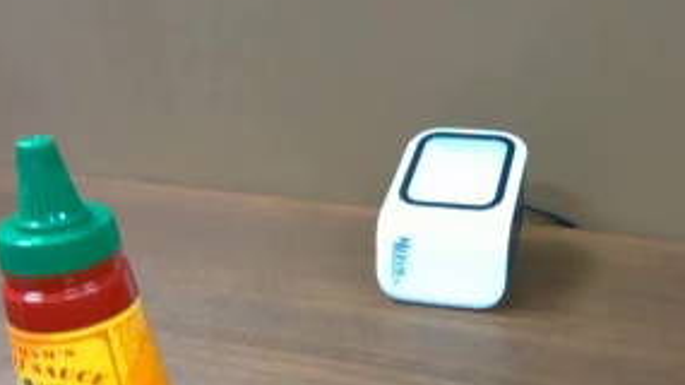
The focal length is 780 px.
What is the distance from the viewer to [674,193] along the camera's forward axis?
0.577 meters

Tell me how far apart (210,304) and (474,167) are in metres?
0.206

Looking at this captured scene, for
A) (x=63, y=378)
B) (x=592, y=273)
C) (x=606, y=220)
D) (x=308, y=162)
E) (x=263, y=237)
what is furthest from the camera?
(x=308, y=162)

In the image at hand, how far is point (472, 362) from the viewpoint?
17.98 inches

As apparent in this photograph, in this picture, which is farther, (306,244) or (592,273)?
(306,244)

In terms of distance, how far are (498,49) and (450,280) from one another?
0.197m

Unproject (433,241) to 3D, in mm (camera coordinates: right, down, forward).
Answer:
(61, 32, 507)

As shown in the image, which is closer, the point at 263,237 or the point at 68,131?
the point at 263,237

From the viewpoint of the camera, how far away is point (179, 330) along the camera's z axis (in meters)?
0.521

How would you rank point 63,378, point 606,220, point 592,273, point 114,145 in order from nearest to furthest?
point 63,378
point 592,273
point 606,220
point 114,145

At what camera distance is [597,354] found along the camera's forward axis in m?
0.452

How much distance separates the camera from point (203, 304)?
1.817ft

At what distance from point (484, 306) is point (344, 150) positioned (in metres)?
0.231

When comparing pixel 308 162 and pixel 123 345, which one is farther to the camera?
pixel 308 162

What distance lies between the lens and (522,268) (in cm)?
56.6

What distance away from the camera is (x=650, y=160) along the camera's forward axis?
577 millimetres

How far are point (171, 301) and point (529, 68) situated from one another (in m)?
0.313

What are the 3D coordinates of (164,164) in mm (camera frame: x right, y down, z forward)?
(-164, -25, 780)

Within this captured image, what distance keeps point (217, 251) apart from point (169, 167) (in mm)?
173

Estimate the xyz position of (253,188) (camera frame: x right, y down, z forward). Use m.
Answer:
(-0.079, -0.002, 0.746)

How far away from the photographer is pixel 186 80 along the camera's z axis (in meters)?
0.733

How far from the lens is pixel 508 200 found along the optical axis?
0.515 metres

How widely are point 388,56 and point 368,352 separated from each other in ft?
0.872
